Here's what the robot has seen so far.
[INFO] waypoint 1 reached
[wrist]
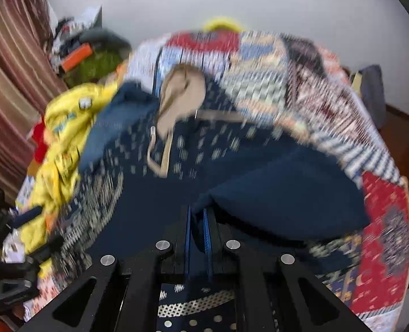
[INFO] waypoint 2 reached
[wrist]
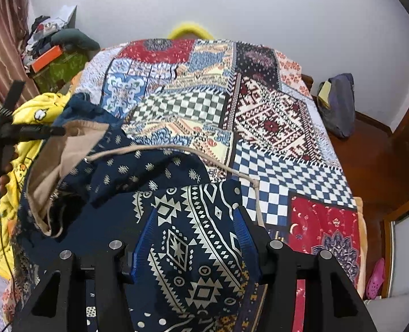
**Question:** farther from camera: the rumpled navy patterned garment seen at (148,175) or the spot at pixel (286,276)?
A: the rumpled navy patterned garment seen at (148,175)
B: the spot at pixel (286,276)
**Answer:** A

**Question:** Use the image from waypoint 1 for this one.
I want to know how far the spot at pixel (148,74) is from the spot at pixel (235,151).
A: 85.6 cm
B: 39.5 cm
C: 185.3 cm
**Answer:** B

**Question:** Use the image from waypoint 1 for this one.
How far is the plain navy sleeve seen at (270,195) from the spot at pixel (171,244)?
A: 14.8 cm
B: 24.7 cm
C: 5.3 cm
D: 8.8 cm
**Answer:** D

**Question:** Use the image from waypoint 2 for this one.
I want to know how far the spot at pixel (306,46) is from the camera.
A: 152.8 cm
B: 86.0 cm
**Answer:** B

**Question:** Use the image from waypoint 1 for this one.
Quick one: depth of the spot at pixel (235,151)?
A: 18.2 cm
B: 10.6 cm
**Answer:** A

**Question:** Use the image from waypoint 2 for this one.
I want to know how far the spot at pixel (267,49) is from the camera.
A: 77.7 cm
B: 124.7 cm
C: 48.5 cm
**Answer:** C

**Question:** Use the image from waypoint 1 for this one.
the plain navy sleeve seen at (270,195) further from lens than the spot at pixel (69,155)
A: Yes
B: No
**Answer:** B

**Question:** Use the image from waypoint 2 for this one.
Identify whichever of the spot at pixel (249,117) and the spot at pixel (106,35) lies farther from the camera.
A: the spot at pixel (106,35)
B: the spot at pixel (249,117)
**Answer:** A

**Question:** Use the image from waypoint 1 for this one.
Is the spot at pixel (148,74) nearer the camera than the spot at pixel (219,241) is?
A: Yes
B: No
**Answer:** B

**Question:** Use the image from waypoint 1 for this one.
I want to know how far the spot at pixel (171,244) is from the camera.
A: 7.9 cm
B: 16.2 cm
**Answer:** A

